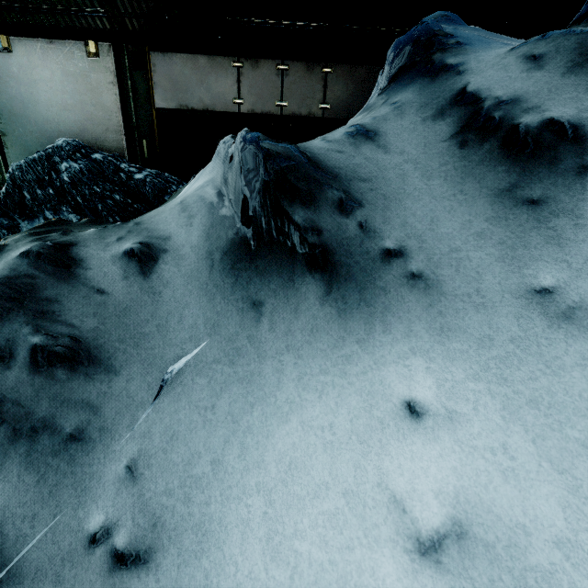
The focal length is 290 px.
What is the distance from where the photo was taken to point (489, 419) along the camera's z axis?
0.80m

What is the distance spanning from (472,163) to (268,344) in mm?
1163

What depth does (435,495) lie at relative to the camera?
2.43ft

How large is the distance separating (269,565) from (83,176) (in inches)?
135

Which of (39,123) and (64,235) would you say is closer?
(64,235)

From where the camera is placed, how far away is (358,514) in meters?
0.79

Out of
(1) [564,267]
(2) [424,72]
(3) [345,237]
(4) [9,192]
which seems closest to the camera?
(1) [564,267]

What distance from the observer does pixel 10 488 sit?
3.44 ft

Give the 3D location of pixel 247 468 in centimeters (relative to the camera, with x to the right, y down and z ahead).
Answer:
(-15, 58, 98)

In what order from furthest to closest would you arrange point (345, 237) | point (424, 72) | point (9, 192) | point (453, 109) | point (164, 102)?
point (164, 102)
point (9, 192)
point (424, 72)
point (453, 109)
point (345, 237)

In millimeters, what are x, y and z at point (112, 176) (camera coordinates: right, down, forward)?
(-1856, -1198, 3008)

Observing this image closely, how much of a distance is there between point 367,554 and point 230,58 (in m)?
4.49

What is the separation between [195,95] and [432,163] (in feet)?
11.2

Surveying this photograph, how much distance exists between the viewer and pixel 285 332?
1.23 m

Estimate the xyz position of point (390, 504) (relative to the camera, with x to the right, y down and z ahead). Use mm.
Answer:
(252, 548, 765)

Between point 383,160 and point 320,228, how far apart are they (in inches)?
21.6

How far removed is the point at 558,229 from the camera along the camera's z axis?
98cm

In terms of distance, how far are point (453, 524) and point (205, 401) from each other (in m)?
0.87

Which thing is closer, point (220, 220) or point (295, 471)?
point (295, 471)

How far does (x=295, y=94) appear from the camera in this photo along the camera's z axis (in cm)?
361

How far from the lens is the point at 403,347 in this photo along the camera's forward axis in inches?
39.6

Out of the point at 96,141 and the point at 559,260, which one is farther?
the point at 96,141

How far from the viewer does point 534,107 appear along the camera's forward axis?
118 centimetres
